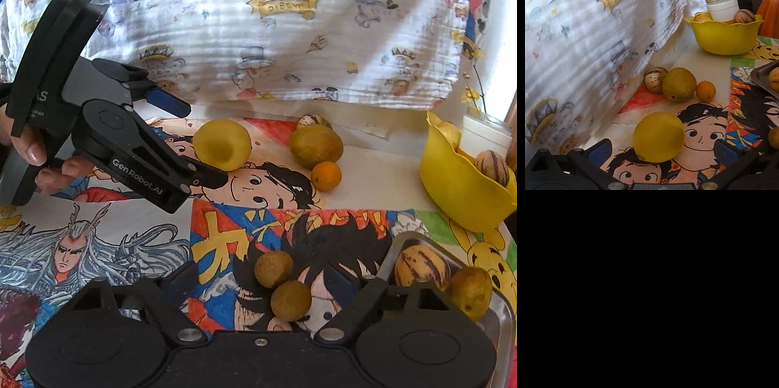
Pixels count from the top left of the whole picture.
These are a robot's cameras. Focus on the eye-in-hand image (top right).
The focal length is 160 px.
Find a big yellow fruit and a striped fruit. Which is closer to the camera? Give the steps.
Big yellow fruit: pixel (659, 137), depth ≈ 15.6 cm
Striped fruit: pixel (654, 82), depth ≈ 26.8 cm
Comparison: 15.6 < 26.8
Answer: big yellow fruit
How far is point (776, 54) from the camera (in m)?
0.36
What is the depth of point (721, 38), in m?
0.33
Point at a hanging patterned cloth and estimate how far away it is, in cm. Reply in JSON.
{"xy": [575, 27], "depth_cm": 9.8}
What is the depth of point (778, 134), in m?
0.15
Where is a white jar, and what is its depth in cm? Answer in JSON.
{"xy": [722, 6], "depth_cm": 30.0}
